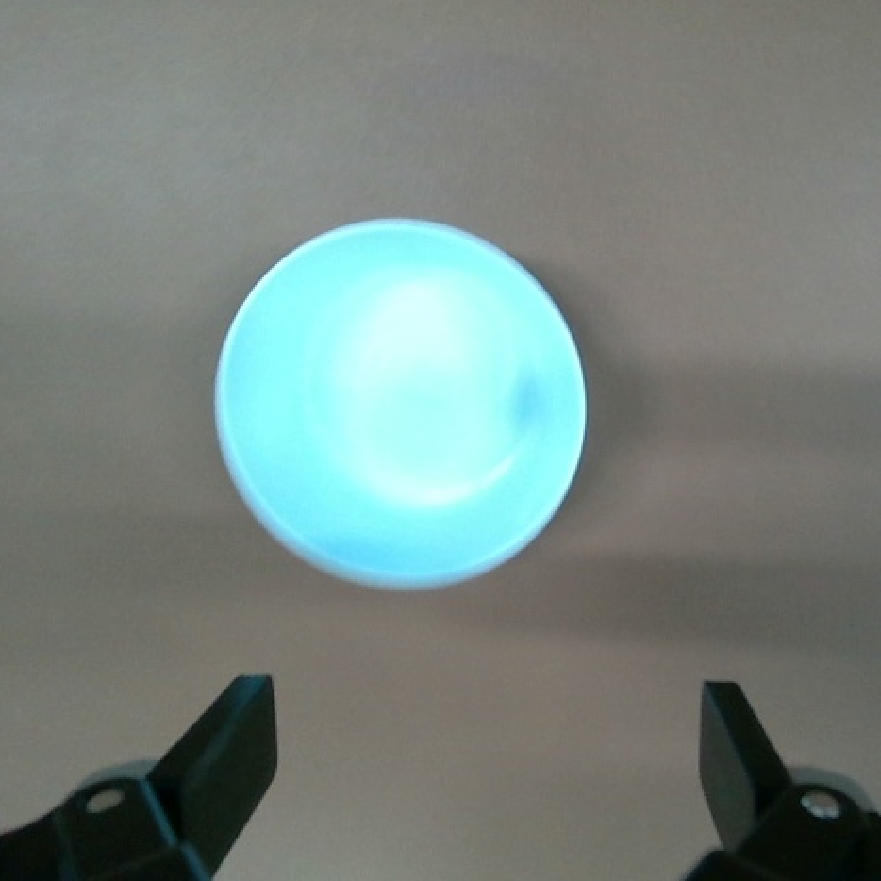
<question>How deep is the blue bowl at (400, 410) relative to the fingertips, in the gripper's pointing direction (inches)?</question>
<answer>4.7 inches</answer>
<question>what in-plane offset gets the end effector aligned with the blue bowl at (400, 410) in the wrist cam view
(Unit: inches)</question>
<answer>1.6 inches to the left; 2.1 inches up</answer>
